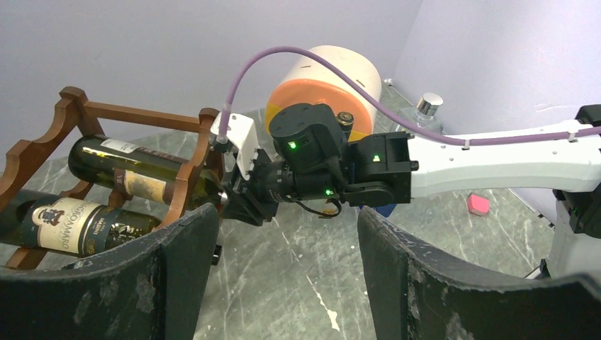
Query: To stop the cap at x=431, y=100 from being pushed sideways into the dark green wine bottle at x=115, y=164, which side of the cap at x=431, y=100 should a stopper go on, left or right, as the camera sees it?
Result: left
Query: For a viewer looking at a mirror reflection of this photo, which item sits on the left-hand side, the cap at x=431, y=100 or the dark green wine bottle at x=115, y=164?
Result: the cap
